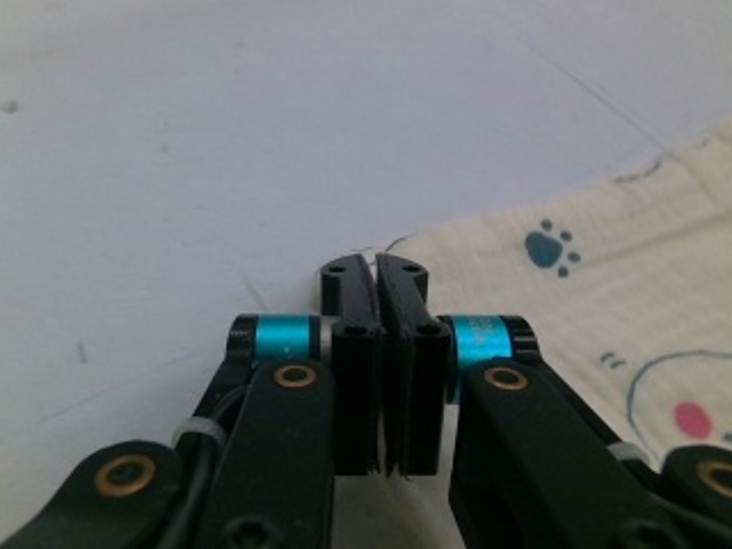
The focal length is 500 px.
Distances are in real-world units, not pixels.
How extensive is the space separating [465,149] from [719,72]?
4.78 inches

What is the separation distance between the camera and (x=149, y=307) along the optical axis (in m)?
0.121

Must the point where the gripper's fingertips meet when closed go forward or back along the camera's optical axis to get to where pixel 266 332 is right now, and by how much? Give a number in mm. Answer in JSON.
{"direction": "back", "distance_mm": 31}

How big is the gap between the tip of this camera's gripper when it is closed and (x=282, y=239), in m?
0.037

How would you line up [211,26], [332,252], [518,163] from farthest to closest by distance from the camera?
[211,26]
[518,163]
[332,252]

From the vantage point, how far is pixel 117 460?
2.18 inches

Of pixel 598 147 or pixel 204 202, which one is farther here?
pixel 598 147

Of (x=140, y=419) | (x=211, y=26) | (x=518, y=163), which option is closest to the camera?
(x=140, y=419)

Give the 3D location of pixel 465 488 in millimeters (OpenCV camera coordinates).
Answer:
(15, 33, 77)

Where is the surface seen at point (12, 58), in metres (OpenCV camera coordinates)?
(-0.132, -0.081, 0.173)

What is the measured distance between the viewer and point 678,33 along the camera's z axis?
0.224m

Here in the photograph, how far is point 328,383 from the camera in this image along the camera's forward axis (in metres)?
0.069

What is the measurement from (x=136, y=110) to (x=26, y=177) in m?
0.042

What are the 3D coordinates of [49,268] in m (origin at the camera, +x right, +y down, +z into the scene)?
(-0.084, -0.002, 0.124)

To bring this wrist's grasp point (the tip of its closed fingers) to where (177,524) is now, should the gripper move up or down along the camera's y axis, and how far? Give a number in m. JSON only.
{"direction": "down", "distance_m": 0.019}

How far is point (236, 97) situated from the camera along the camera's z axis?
172 millimetres

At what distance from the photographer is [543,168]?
0.166 meters

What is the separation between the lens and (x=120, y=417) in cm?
10.5

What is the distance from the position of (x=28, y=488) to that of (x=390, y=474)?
7.3cm

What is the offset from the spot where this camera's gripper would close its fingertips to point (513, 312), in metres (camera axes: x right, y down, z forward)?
(0.039, 0.002, 0.018)

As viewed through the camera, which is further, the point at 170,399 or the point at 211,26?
the point at 211,26

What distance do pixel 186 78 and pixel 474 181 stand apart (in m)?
0.109

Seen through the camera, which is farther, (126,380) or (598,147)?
(598,147)

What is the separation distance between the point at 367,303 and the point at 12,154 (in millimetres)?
132

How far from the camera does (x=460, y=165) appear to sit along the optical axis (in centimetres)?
16.2

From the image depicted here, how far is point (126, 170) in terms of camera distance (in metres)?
0.147

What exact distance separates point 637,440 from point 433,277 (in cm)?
5.9
